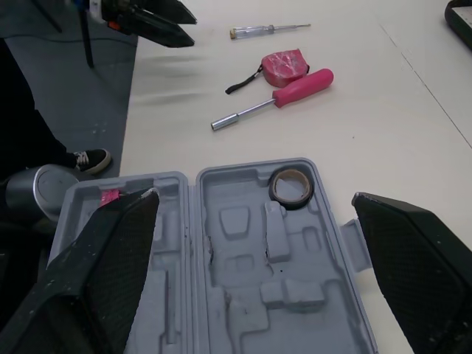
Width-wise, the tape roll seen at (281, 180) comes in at 41 mm.
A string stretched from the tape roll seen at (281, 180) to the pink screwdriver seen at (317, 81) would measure 149 mm.
